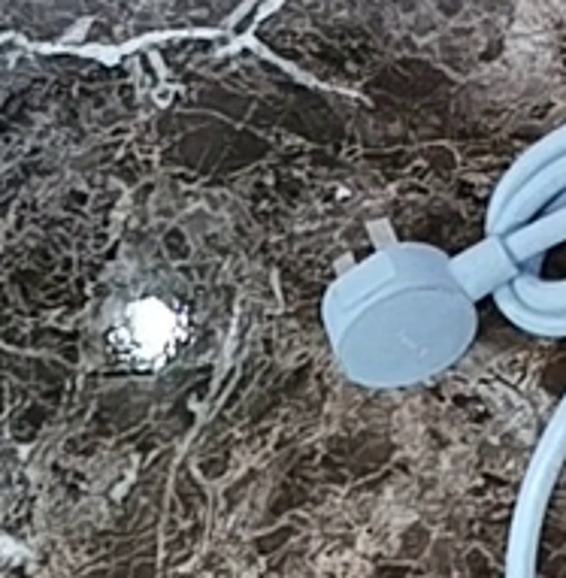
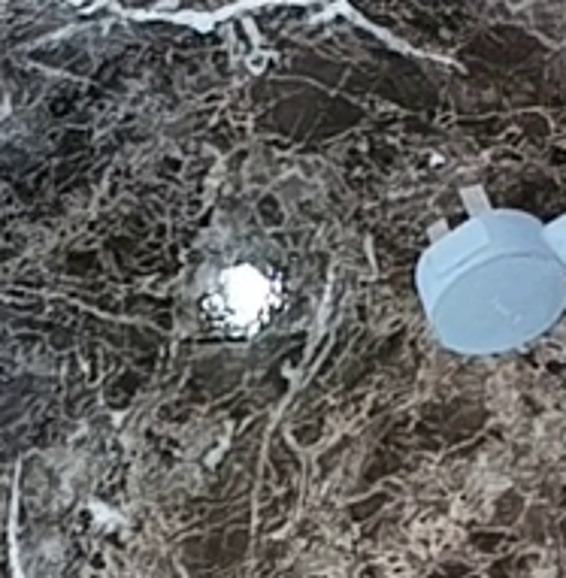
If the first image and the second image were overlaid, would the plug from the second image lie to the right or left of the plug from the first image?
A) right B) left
A)
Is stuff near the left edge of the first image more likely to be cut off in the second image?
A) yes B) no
B)
